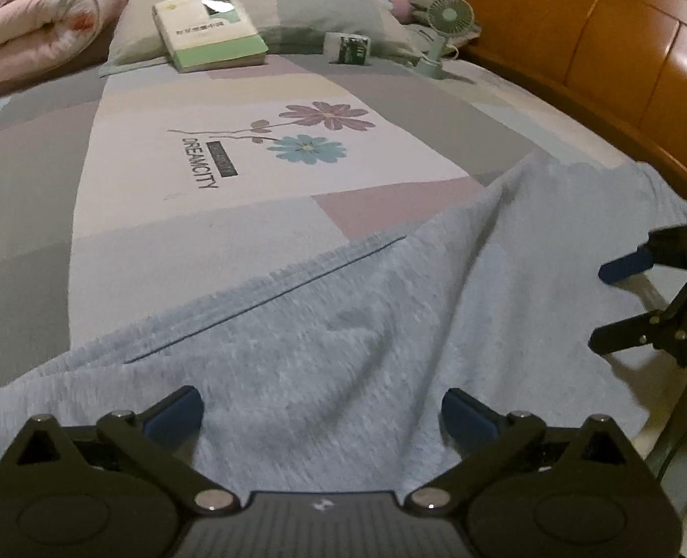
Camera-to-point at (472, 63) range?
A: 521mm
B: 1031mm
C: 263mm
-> B
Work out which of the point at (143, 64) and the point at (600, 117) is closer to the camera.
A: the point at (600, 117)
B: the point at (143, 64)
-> B
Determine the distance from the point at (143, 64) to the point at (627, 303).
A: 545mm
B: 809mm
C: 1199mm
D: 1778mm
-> B
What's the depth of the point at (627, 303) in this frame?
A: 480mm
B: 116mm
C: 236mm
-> C
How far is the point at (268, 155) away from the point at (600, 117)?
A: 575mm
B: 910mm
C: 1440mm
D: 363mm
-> B
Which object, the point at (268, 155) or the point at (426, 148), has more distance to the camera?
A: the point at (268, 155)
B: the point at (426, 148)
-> B
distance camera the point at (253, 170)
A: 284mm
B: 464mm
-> A
